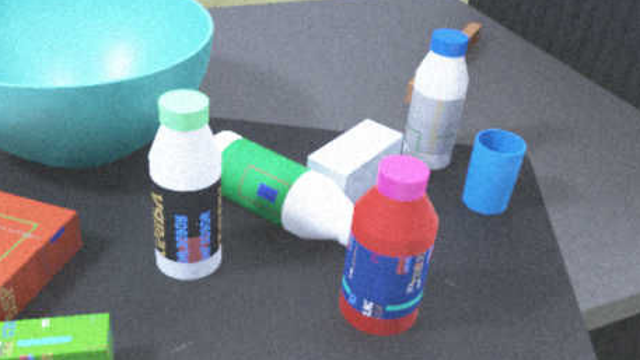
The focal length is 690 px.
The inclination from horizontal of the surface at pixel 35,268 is 90°.
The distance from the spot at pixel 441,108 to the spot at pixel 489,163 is 7.1 centimetres.
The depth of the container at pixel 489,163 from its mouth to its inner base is 5.3 centimetres.
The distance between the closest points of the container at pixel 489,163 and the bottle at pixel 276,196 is 10.7 centimetres.
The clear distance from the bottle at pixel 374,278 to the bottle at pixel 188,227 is 9.1 centimetres.
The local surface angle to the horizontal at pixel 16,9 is 77°.
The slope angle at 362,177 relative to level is 90°.
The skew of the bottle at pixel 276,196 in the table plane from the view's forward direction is 57°.
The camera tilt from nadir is 56°.
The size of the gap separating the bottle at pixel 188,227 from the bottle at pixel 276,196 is 3.6 centimetres.
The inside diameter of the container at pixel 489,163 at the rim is 3.8 centimetres.
